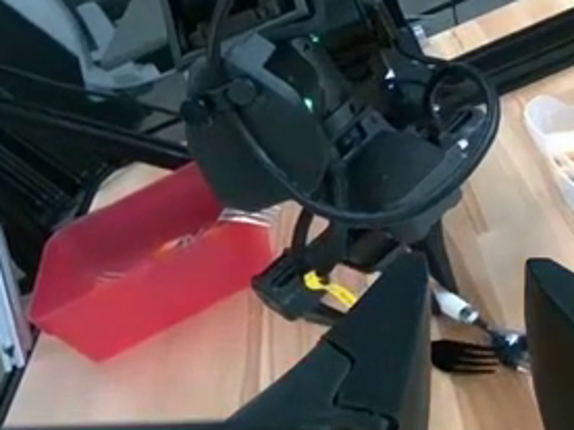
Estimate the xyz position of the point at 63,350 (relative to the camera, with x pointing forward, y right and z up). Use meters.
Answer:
(0.638, -0.186, -0.114)

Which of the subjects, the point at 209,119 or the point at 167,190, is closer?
the point at 209,119

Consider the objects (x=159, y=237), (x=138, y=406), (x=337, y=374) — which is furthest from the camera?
(x=159, y=237)

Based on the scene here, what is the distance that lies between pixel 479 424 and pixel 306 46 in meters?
0.229

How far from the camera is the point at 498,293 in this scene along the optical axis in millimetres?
436

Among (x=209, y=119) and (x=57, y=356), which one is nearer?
(x=209, y=119)

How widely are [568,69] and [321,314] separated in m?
0.348

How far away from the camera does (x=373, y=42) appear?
0.592 metres

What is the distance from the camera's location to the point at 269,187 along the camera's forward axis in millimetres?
324

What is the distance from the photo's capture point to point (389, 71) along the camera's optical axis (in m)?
0.619

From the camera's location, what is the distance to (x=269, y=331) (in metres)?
0.526

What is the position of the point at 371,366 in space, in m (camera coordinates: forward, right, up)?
(0.068, 0.009, -0.015)

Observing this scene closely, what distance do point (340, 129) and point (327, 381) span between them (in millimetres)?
308

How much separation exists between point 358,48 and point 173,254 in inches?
9.18

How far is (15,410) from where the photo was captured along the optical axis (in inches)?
23.89

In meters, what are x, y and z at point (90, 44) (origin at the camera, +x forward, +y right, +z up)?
(2.326, -0.623, 0.560)

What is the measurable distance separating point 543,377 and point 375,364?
0.033 m

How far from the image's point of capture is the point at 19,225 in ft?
2.280

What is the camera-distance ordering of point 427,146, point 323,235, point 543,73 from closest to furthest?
point 427,146 → point 323,235 → point 543,73

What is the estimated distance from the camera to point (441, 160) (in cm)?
35.1

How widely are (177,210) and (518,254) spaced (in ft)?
1.063

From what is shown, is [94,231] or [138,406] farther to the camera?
[94,231]

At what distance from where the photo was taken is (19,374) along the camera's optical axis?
0.643 m
